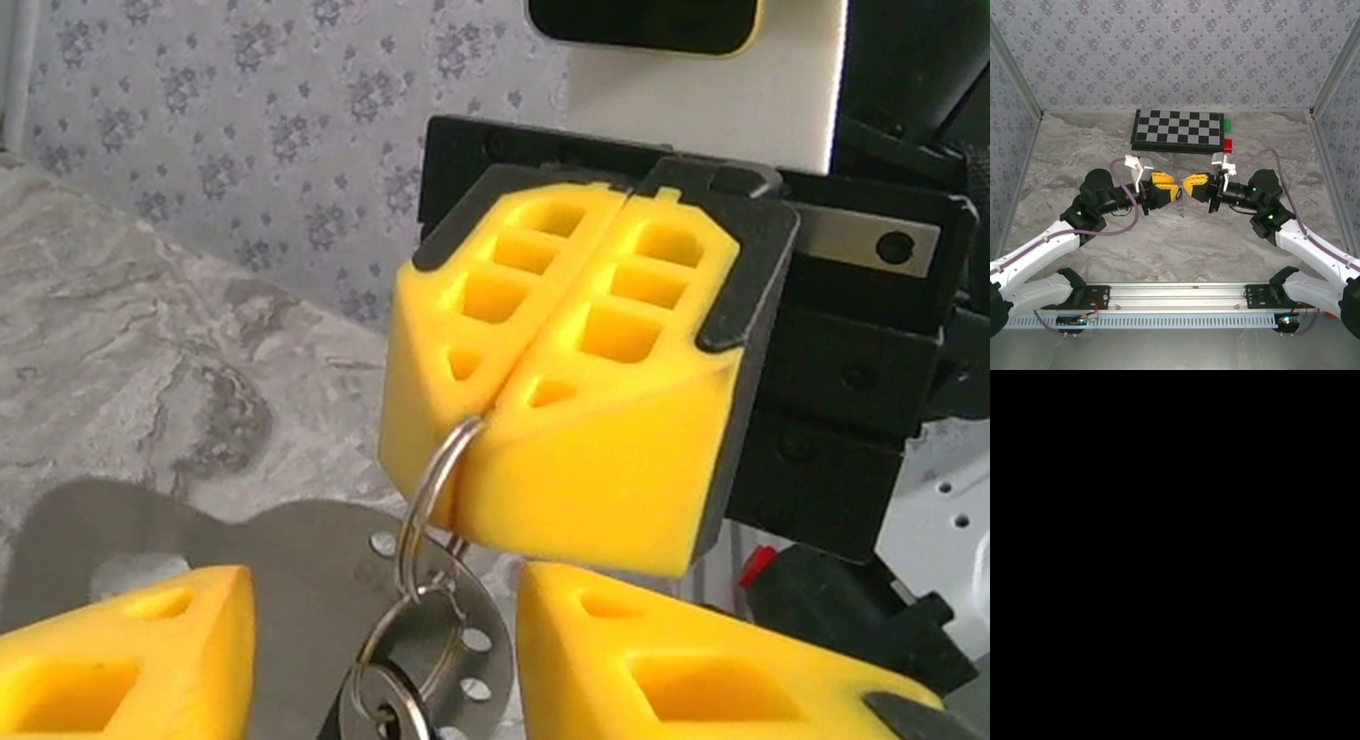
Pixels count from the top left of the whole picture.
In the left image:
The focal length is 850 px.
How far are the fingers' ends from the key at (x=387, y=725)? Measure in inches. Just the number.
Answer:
0.9
